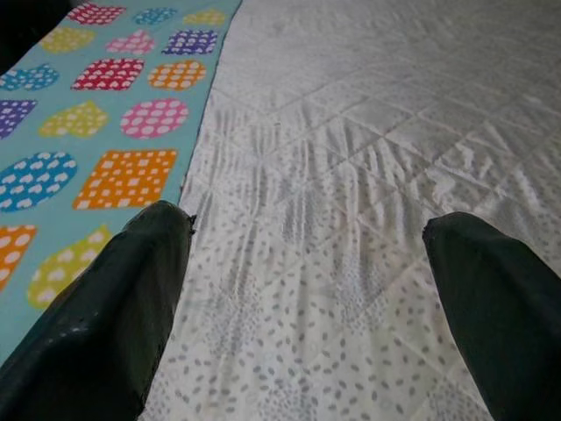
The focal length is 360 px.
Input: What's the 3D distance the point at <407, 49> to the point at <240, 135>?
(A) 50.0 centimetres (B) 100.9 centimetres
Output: A
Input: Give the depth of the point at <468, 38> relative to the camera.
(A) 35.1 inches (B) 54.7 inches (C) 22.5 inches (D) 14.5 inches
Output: A
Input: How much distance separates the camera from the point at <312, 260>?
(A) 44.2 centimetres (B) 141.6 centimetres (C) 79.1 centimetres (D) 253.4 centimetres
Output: A
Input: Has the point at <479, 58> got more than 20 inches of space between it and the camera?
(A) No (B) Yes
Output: B
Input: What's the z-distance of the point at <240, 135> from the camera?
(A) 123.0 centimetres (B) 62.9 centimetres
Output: B
